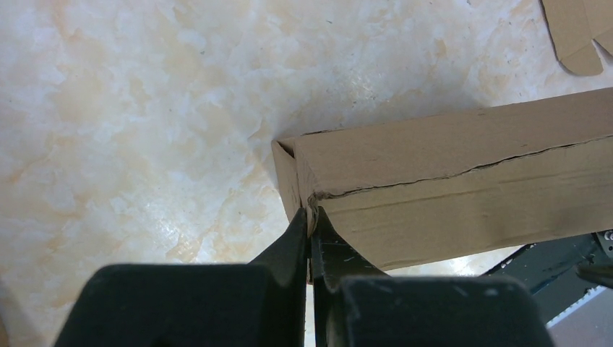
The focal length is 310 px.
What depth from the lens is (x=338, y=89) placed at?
328 mm

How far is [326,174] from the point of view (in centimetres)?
16.1

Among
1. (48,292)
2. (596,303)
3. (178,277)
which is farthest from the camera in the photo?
(596,303)

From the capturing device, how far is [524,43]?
1.165 ft

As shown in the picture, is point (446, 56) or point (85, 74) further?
point (446, 56)

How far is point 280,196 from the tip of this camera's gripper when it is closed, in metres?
0.191

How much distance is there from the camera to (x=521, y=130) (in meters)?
0.181

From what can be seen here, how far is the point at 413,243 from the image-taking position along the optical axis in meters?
0.165

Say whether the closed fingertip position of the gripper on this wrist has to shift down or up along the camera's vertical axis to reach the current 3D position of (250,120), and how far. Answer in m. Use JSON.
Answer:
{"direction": "up", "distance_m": 0.074}

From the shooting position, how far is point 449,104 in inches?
13.88

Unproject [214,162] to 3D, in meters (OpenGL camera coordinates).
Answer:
(-0.100, 0.012, -0.320)

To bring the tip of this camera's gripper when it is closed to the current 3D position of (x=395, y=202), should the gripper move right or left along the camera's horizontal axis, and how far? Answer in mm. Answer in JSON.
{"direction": "right", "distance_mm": 43}

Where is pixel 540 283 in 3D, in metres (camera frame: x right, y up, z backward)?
(0.308, -0.148, -0.416)

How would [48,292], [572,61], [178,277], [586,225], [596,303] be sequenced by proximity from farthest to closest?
[596,303]
[572,61]
[48,292]
[586,225]
[178,277]

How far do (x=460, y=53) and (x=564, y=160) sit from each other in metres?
0.219

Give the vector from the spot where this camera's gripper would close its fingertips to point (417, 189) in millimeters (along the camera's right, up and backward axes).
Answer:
(54, 11, -9)

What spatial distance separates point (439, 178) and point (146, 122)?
10.74 inches

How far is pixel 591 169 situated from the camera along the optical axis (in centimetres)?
17.0

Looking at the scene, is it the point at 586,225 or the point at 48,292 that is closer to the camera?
the point at 586,225

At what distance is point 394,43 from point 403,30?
1.7cm

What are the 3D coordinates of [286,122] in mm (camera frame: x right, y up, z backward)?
(-26, 53, -325)

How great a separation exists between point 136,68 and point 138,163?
9.1cm

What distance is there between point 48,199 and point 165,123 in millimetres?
134

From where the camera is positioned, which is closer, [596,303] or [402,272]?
[402,272]

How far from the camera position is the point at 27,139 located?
28.7cm

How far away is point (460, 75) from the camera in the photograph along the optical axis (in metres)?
0.349

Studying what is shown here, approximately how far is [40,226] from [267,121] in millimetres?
245
